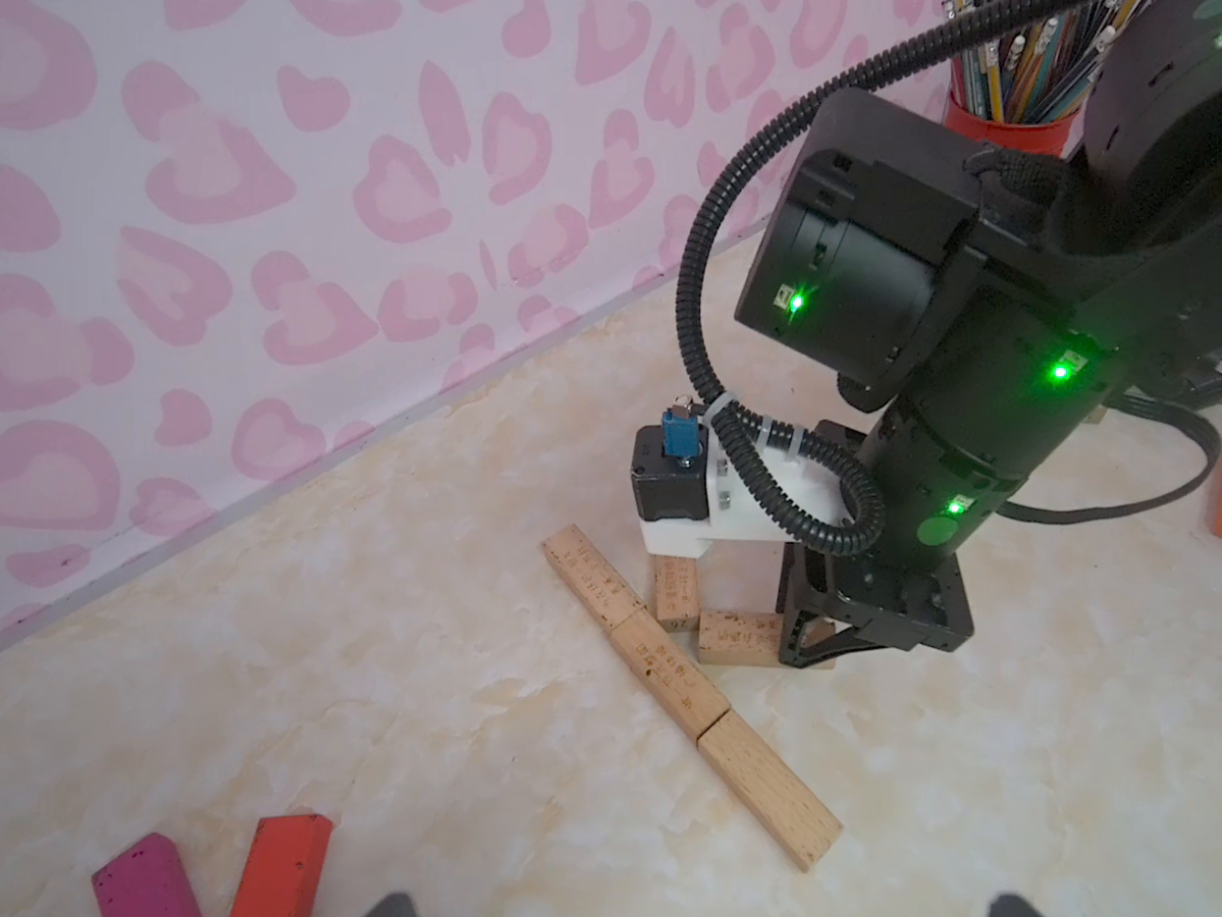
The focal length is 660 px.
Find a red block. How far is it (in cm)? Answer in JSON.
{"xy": [277, 904], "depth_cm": 29.3}
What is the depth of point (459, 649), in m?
0.38
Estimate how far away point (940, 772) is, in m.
0.33
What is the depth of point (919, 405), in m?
0.22
